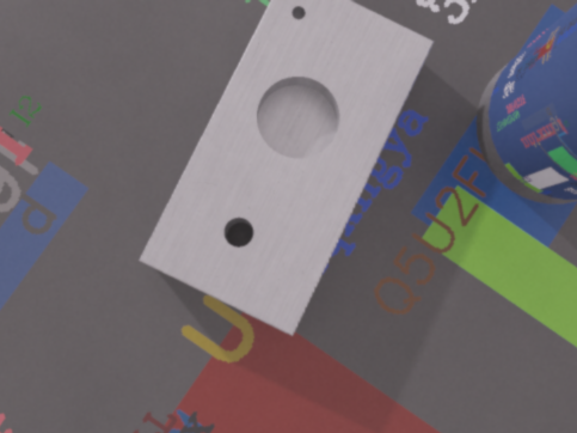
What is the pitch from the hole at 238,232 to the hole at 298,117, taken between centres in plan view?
2 in.

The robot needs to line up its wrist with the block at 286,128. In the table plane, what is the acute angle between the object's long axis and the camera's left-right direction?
64°.

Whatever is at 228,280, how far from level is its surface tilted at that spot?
0°.

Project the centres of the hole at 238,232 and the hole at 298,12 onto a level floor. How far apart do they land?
3 in.

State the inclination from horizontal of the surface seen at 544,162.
90°.

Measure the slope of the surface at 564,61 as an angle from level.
90°.

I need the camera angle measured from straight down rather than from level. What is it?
6°.

